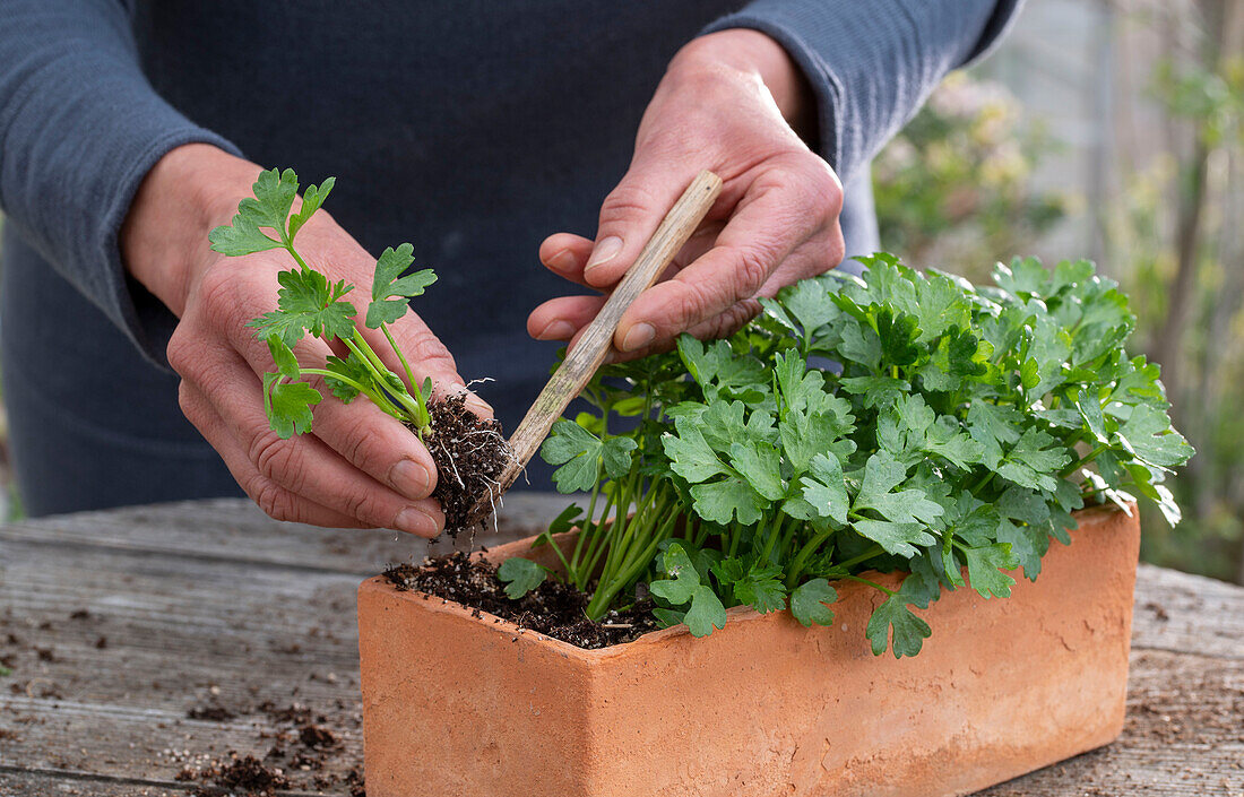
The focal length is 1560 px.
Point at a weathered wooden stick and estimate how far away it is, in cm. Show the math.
Location: (601, 332)
Endpoints: (469, 523), (713, 175)
Apparent size = sqrt((713 - 469)**2 + (523 - 175)**2) = 425 px
Physical size ~ 15.6 cm
Depth = focal length * physical size / apparent size = 1560 * 15.6 / 425 = 57.3 cm
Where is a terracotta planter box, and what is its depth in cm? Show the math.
Location: (757, 695)
Endpoints: (364, 720), (1123, 664)
Apparent size = sqrt((1123 - 364)**2 + (720 - 664)**2) = 761 px
Physical size ~ 26.9 cm
Depth = focal length * physical size / apparent size = 1560 * 26.9 / 761 = 55.1 cm
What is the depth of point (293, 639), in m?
0.724
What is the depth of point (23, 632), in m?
0.721
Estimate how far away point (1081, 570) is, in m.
0.616
